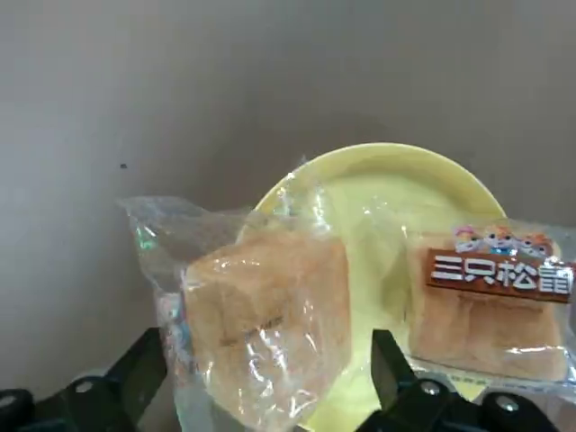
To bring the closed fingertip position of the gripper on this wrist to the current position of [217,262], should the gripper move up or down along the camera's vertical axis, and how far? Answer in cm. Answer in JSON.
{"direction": "up", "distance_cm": 3.4}

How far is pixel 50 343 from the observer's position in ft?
0.699

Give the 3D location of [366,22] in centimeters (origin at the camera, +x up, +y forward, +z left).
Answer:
(12.3, 21.5, -4.8)

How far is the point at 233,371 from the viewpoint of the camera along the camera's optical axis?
13.7 cm

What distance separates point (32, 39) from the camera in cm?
19.8

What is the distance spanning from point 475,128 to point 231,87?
15.9cm

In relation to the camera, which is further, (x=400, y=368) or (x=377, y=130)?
(x=377, y=130)

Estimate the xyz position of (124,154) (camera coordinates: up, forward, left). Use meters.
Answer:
(0.040, 0.208, 0.099)

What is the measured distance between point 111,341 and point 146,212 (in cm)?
8.4

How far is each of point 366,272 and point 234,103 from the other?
5.28 inches

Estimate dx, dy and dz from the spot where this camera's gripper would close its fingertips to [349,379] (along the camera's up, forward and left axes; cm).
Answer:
(-5.4, 7.3, -4.8)

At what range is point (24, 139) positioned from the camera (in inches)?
7.96

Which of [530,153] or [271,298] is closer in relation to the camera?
[271,298]

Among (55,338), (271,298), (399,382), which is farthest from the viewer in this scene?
(55,338)

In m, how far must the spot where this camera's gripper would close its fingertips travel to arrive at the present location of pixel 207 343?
0.033

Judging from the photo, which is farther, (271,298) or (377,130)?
(377,130)

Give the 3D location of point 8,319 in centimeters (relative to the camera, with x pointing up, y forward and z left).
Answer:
(-5.9, 20.9, 17.0)

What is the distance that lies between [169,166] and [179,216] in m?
0.031

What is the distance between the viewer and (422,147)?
0.738 feet

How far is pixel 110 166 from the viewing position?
8.19 inches

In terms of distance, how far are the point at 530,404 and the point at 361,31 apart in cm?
20.8

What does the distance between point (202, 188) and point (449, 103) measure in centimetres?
16.7

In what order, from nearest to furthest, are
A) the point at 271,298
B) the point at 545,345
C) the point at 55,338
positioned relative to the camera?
1. the point at 271,298
2. the point at 545,345
3. the point at 55,338

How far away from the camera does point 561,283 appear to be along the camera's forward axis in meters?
0.151

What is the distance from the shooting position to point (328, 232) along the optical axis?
21.6 cm

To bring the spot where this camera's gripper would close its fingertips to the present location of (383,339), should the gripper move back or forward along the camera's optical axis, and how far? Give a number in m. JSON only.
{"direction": "back", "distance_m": 0.028}

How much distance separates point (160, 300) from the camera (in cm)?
13.6
